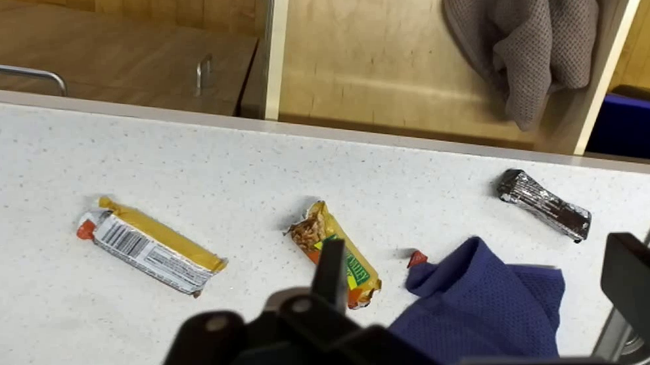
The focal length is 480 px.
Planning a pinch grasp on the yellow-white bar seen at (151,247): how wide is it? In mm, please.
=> 45 millimeters
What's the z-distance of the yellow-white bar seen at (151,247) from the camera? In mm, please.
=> 421 millimeters
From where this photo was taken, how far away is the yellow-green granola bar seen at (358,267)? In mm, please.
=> 472 millimeters
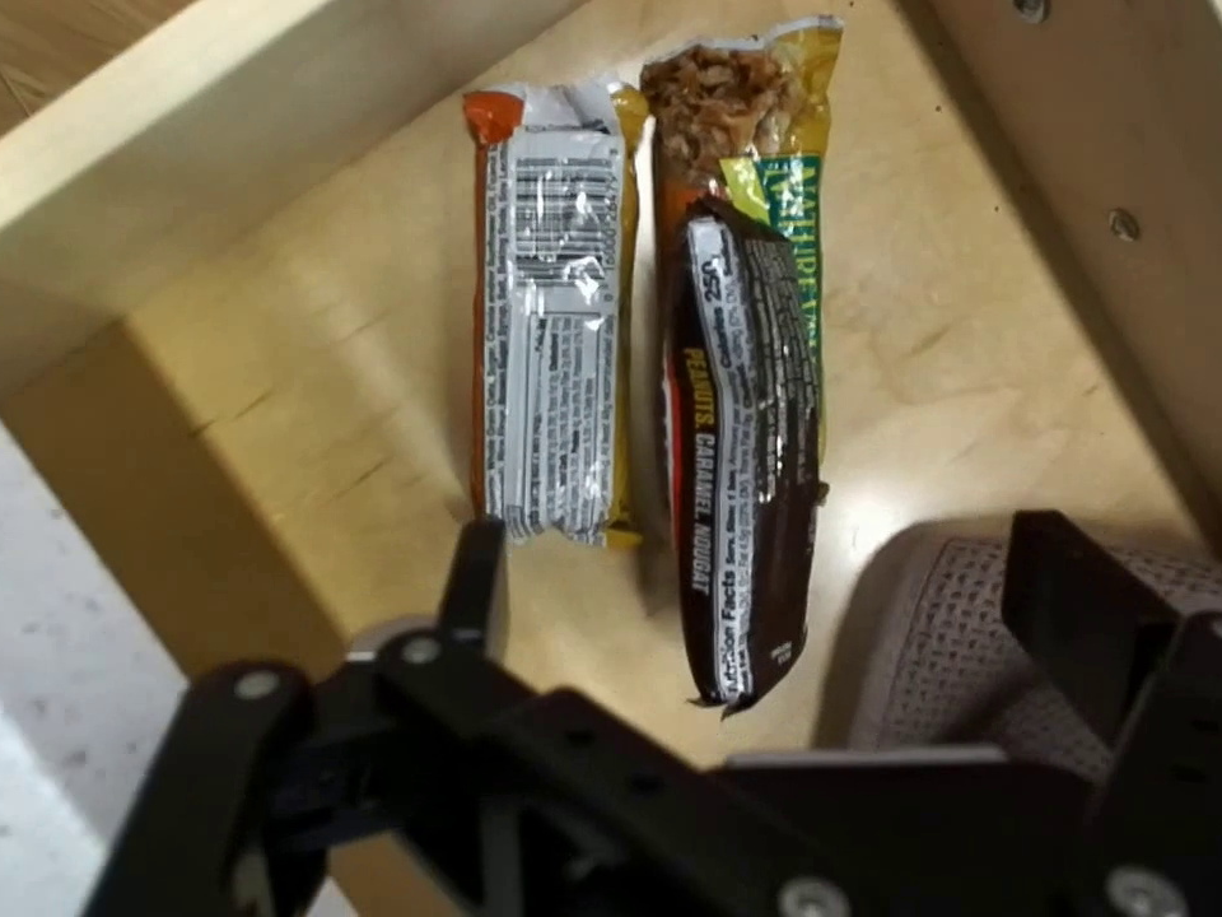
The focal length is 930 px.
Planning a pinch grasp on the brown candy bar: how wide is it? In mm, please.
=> 35 millimeters
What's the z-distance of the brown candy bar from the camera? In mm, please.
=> 211 millimeters
